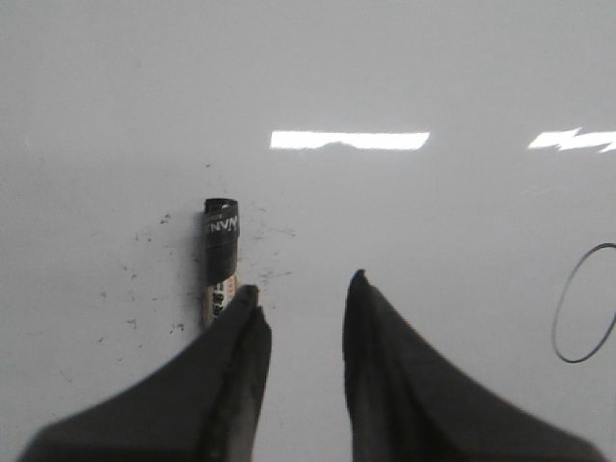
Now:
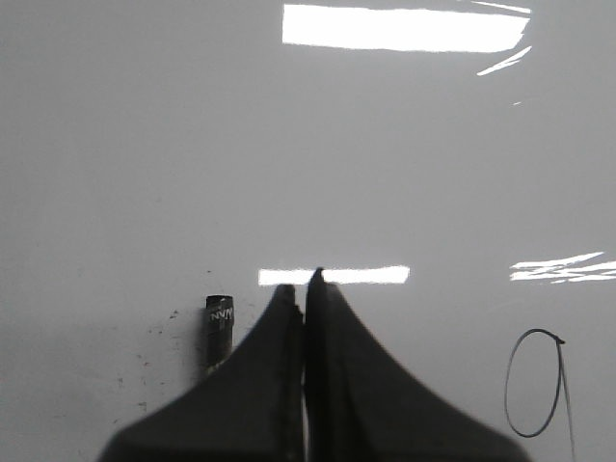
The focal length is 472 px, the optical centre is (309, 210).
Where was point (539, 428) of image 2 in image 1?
[588, 352]
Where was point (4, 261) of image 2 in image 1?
out of view
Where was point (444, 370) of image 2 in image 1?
[489, 290]
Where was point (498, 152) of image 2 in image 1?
[594, 15]
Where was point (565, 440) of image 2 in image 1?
[615, 366]
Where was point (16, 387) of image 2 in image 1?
out of view
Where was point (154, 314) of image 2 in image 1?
[140, 219]
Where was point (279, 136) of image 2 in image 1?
out of view
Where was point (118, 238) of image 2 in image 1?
[86, 120]
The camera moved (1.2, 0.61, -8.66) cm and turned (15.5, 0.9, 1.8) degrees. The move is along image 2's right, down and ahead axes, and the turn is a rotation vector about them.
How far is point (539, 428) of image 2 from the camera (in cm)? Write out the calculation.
In image 1: (588, 352)
Lens distortion: small
With the camera's turn undone = (588, 352) rotated by (-15.5, -0.9, -1.8) degrees = (620, 495)
Disparity in x = 620 − 539 = 81 px
Pixels from centre = 620 − 309 = 311 px
Depth = (focal length × move right − pixels from centre × move ahead) / disparity = (472 × 1.2 − 311 × (-8.66)) / 81 = (566.4 − (-2693.26)) / 81 = 3259.66 / 81 = 40.2 cm
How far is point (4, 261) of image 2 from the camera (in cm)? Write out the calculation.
In image 1: out of view, so can't triangulate
Estimated depth ≈ 35.2 cm
